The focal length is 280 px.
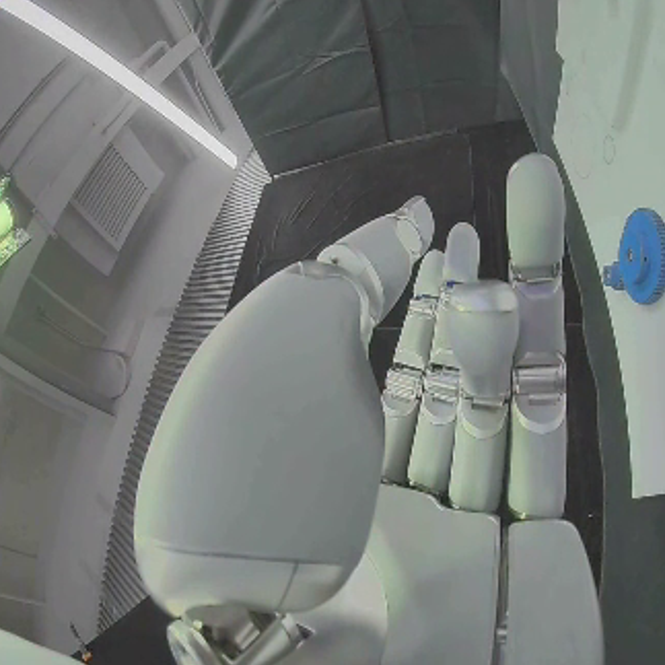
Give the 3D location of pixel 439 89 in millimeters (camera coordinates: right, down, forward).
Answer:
(452, -846, 984)

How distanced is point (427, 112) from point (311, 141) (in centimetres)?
59.4

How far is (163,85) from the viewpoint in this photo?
6.353 ft

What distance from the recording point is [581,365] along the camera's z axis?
0.546 m

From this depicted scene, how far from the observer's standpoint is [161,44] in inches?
71.72

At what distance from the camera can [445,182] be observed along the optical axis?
94.6 cm

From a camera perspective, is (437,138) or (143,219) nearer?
(437,138)

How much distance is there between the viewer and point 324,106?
3.899 ft

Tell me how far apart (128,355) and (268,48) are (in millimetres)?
1503

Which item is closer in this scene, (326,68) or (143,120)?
(326,68)

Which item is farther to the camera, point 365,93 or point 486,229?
point 365,93

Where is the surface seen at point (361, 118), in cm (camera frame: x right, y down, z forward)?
(12.7, -82.0, 118.7)

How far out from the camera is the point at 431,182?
0.980 meters

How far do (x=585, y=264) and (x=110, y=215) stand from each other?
222.8cm

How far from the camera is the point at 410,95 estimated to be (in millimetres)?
1049

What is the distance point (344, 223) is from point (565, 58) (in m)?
0.924

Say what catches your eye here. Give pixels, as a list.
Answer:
- blue gear [643, 258]

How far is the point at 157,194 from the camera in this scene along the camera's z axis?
1815mm
